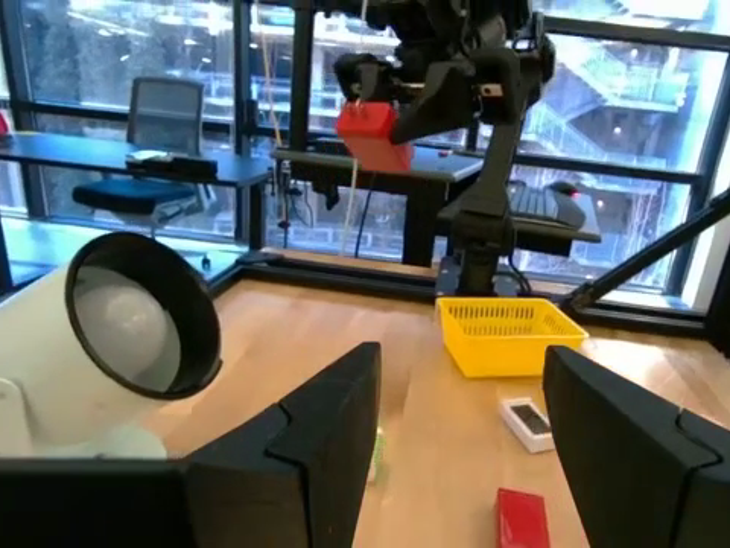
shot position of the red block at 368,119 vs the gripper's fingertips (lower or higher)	higher
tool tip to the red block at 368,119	13 inches
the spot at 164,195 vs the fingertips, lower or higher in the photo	higher
